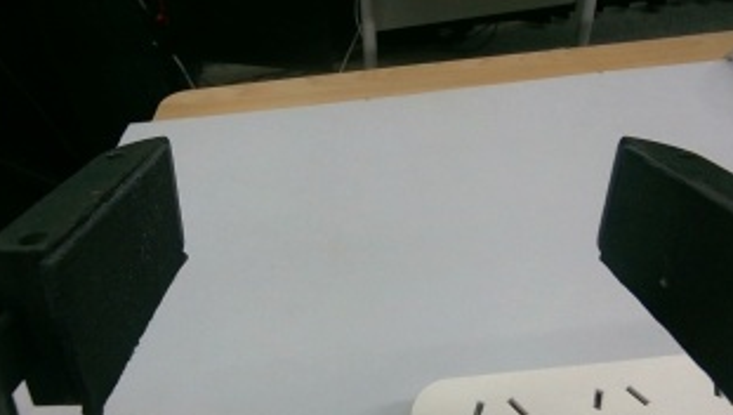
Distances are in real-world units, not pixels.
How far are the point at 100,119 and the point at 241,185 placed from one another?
4.080 feet

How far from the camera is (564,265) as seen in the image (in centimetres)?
27.6

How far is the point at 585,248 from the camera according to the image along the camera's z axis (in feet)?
0.93

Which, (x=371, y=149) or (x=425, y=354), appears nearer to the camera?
(x=425, y=354)

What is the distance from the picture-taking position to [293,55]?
1.97 m

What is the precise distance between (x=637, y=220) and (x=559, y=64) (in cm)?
46.2

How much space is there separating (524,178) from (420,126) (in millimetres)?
99

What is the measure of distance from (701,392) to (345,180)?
0.23m

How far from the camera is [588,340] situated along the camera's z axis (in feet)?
0.78

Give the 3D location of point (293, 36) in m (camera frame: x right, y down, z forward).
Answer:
(-0.281, -0.656, 1.932)

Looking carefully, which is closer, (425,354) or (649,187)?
(649,187)

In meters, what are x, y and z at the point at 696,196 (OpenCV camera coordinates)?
(0.051, -0.002, 0.080)

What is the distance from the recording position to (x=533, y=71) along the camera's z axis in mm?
501

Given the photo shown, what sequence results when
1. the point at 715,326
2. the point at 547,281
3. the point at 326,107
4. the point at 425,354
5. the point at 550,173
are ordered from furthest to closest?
the point at 326,107
the point at 550,173
the point at 547,281
the point at 425,354
the point at 715,326

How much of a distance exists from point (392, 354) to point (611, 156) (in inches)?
8.56

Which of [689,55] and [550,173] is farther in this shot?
[689,55]

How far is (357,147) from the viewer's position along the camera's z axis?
38.3cm

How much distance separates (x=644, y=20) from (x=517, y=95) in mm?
2653

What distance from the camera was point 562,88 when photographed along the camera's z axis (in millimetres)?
435

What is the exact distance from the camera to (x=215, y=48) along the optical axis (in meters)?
1.94

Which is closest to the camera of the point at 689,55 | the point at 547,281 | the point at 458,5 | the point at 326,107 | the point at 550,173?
the point at 547,281

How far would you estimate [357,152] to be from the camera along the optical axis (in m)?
0.38

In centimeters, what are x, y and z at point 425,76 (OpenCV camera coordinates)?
(5.9, -13.3, 51.5)
